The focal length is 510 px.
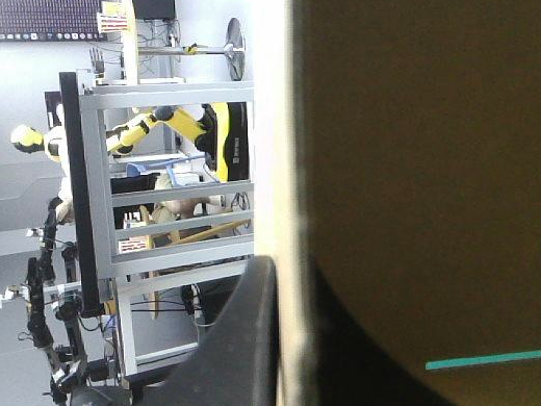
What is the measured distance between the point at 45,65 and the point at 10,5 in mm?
641

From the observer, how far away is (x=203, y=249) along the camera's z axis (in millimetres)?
1897

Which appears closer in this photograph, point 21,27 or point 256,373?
point 256,373

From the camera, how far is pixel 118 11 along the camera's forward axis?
342.0 cm

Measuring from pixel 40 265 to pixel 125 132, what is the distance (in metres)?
1.61

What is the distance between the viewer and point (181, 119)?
3541 millimetres

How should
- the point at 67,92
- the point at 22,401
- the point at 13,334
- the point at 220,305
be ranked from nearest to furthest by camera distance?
1. the point at 67,92
2. the point at 220,305
3. the point at 22,401
4. the point at 13,334

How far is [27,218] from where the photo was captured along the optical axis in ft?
17.83

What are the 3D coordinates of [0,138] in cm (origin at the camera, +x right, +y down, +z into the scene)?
(-272.8, -65.4, 525.7)

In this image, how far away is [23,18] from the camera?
16.844 ft

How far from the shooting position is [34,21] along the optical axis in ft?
16.98

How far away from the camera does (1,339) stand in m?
4.03

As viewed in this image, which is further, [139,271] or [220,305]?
[220,305]

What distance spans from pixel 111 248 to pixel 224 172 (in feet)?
5.75

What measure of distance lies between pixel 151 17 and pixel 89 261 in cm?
416.7

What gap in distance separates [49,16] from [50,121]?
107.6 cm

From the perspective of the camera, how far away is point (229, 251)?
6.363 feet

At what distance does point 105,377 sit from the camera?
226.5 centimetres

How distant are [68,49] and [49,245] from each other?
11.792 feet

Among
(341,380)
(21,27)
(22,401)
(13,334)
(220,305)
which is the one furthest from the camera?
(21,27)

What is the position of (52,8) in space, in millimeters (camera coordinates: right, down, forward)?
(-2231, -1992, 5200)

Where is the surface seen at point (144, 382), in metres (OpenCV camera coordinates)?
(-0.390, 0.552, 1.664)

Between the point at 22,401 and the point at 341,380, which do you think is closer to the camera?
the point at 341,380
